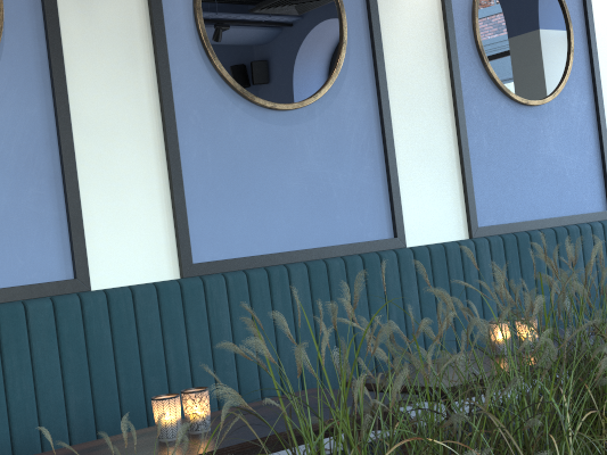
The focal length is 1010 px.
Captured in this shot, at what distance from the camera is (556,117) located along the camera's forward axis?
584cm

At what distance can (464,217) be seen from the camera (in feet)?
17.4

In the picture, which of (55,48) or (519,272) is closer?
(55,48)

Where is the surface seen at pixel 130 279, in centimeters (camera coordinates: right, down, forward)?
(-69, 21, 404)

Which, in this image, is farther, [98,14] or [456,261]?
[456,261]

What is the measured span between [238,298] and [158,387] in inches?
20.7

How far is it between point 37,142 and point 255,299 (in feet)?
3.72

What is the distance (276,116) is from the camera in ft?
15.0

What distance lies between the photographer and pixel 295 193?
460 cm

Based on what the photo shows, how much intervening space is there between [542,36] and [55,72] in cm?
306

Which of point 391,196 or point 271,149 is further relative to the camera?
point 391,196

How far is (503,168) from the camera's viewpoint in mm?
5521

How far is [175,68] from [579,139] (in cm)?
275

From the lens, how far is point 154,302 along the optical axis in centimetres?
401

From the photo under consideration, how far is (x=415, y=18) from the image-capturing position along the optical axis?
17.0 ft

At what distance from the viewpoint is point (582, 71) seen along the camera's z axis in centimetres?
604

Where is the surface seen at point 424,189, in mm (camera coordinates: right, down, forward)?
(611, -193, 5124)

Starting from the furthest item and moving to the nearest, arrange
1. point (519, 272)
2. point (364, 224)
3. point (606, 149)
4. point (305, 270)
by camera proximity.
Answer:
point (606, 149) > point (519, 272) > point (364, 224) > point (305, 270)

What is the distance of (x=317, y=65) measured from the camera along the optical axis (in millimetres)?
4728

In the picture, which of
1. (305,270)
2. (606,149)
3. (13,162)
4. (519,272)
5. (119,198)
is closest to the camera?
(13,162)

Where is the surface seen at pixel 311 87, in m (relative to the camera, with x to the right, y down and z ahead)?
(0.04, -0.65, 4.70)

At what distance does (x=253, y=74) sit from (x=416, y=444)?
8.58 feet

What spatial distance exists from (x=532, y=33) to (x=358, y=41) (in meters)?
1.34
